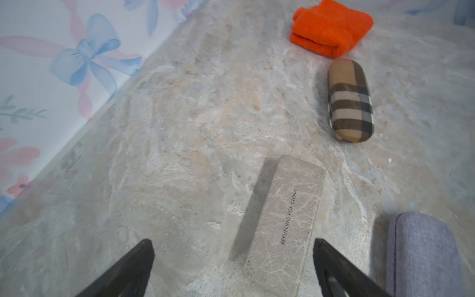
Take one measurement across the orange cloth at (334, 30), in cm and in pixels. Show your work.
True size ≈ 14.9 cm
Endpoints: (294, 14), (359, 40)
Size in pixels = √((359 - 294)² + (40 - 14)²) = 70 px
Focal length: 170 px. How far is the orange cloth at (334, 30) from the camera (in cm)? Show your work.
Depth = focal length × true size / size in pixels = 170 × 14.9 / 70 = 36.2 cm
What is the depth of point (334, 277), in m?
0.074
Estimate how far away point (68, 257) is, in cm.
25.5
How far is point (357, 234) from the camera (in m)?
0.230
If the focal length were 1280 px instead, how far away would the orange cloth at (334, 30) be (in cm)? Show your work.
Depth = focal length × true size / size in pixels = 1280 × 14.9 / 70 = 272.5 cm
